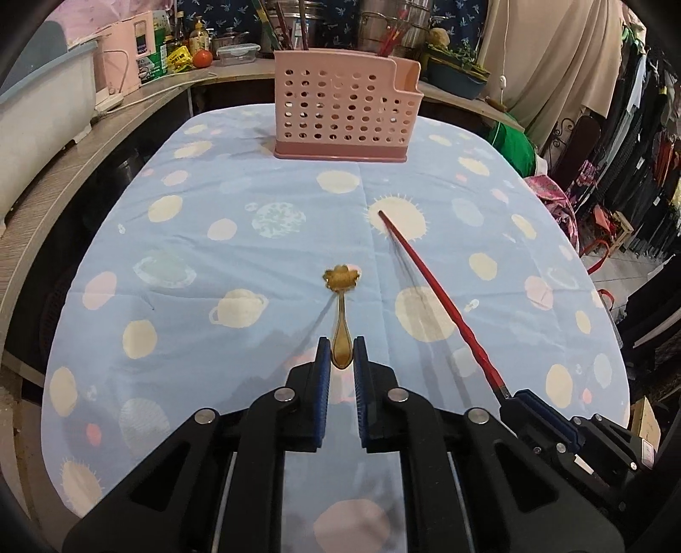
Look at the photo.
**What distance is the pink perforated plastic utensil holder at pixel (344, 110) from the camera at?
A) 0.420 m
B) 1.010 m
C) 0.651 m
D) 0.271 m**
D

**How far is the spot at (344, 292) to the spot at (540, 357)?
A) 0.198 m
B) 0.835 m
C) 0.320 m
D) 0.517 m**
A

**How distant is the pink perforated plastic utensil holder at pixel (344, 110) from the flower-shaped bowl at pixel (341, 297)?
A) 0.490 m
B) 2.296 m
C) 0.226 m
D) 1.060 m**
C

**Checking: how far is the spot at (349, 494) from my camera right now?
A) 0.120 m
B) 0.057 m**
A

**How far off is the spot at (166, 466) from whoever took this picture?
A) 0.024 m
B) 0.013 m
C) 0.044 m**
C

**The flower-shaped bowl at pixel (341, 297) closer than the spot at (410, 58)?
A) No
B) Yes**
B

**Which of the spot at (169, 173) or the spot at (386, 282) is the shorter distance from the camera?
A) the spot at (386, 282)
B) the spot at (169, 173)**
A

